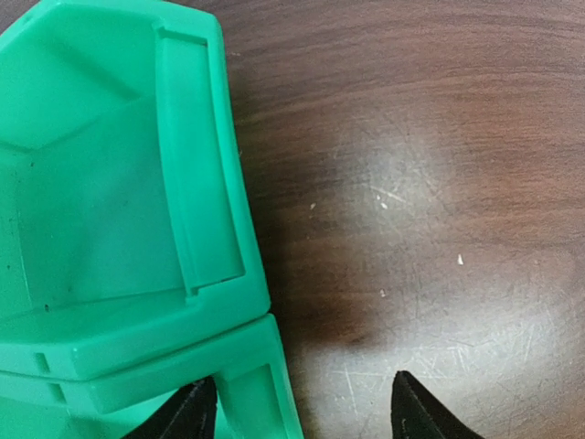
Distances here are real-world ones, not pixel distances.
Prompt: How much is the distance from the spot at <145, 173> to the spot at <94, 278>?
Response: 6.6 centimeters.

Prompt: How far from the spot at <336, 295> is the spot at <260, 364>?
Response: 5.1 centimeters.

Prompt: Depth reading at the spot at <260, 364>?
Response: 9.3 centimeters.

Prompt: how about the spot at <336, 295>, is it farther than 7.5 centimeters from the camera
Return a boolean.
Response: True

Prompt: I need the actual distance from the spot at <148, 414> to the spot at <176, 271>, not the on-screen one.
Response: 9.2 centimeters.

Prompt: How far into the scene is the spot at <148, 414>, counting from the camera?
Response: 14.0 centimeters.

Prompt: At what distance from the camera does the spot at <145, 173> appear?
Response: 13.7 centimeters.

